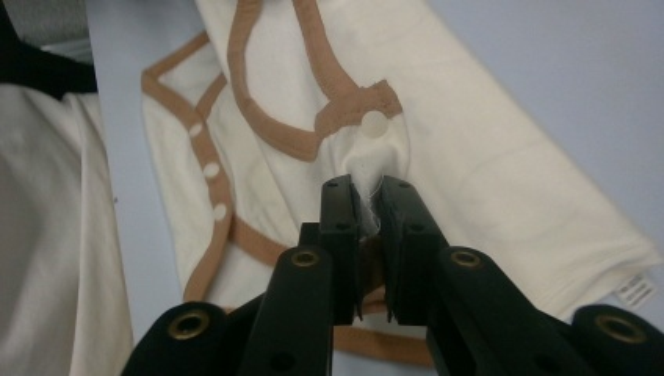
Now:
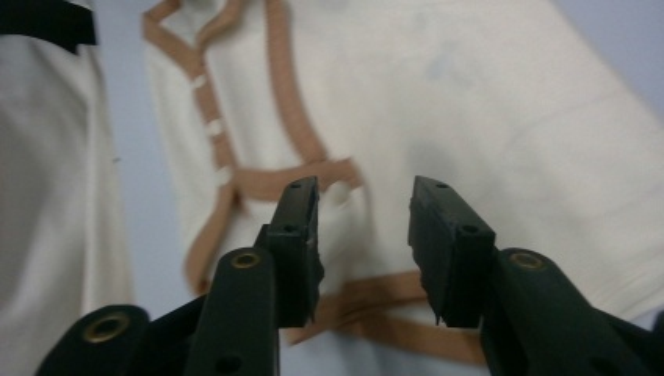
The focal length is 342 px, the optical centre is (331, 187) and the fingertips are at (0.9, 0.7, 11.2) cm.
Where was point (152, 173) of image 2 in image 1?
[151, 212]
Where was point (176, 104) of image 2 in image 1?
[173, 151]
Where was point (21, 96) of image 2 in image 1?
[17, 141]
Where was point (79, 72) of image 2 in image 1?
[70, 120]
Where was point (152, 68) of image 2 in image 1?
[150, 118]
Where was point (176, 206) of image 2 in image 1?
[174, 240]
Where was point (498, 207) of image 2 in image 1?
[458, 232]
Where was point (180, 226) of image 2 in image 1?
[178, 258]
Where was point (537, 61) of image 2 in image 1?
[481, 115]
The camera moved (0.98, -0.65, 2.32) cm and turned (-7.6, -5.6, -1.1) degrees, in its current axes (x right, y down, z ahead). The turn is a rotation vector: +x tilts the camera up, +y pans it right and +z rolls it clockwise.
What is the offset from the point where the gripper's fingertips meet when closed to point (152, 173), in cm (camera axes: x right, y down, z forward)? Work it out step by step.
Match in image 1: (151, 212)
Lens distortion: small
Corrected for the turn = (151, 212) rotated by (7.6, 5.6, 1.1) degrees = (192, 163)
Disparity in x = 192 - 152 = 40 px
Pixels from centre = 192 - 331 = -139 px
Depth = (focal length × move right - pixels from centre × move ahead) / disparity = (342 × 0.98 - (-139) × 2.32) / 40 = (335.16 - (-322.48)) / 40 = 657.64 / 40 = 16.4 cm
Right of the camera = (x - centre x) × depth / focal length = (152 - 331) × 16.4 / 342 = -8.6 cm
Down from the camera = (y - centre y) × depth / focal length = (173 - 187) × 16.4 / 342 = -0.7 cm
Offset = (right, down, depth) - fingertips = (-8.6, -0.7, 16.4) - (0.9, 0.7, 11.2) = (-9.5, -1.4, 5.2) cm
If I closed now, would that point be between the fingertips? no
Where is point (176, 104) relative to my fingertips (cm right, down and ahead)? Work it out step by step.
Match in image 1: (173, 151)
Lens distortion: small
Corrected for the turn = (173, 151) rotated by (7.6, 5.6, 1.1) degrees = (210, 104)
Disparity in x = 210 - 176 = 34 px
Pixels from centre = 210 - 331 = -121 px
Depth = (focal length × move right - pixels from centre × move ahead) / disparity = (342 × 0.98 - (-121) × 2.32) / 34 = (335.16 - (-280.72)) / 34 = 615.88 / 34 = 18.1 cm
Right of the camera = (x - centre x) × depth / focal length = (176 - 331) × 18.1 / 342 = -8.2 cm
Down from the camera = (y - centre y) × depth / focal length = (104 - 187) × 18.1 / 342 = -4.4 cm
Offset = (right, down, depth) - fingertips = (-8.2, -4.4, 18.1) - (0.9, 0.7, 11.2) = (-9.1, -5.1, 6.9) cm
If I closed now, would that point be between the fingertips? no
